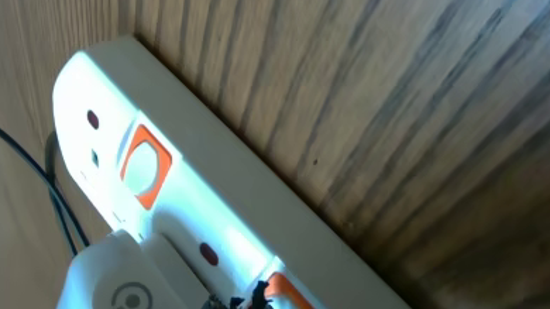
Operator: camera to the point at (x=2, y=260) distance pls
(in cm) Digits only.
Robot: 66.2
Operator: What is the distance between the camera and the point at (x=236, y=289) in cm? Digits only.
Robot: 11.6
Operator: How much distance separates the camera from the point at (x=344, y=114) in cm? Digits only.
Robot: 9.8
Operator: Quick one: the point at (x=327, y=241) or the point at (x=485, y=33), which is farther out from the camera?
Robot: point at (x=327, y=241)
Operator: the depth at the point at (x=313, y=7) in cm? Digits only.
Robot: 9.2
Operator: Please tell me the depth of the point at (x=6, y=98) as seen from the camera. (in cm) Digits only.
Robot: 32.4
